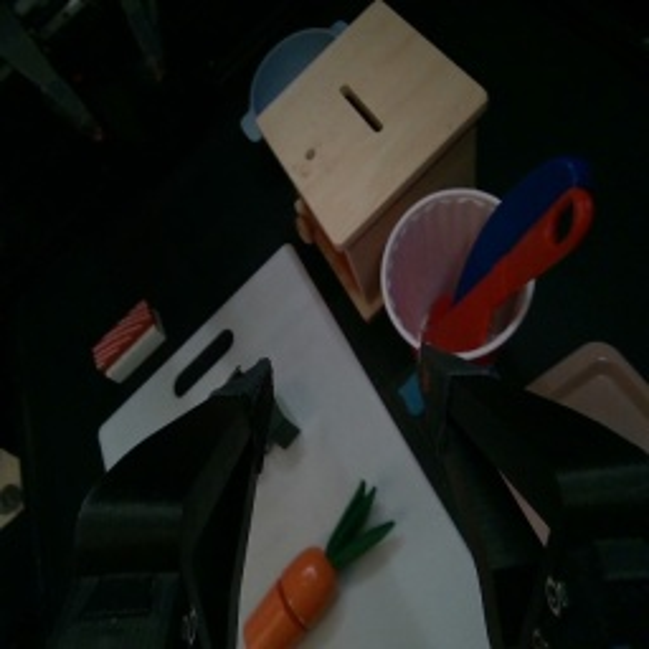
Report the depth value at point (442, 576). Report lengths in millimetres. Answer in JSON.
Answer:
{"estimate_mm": 298}
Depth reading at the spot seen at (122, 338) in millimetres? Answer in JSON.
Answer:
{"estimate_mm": 442}
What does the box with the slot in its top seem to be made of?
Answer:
Light-coloured wood
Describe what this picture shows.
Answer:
A dim view past dark gripper fingers shows toy food and a cutting board on a dark surface, with a slotted box and a cup of utensils nearby.
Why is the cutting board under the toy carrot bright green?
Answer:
The cutting board isn't green; it is white or pale grey.
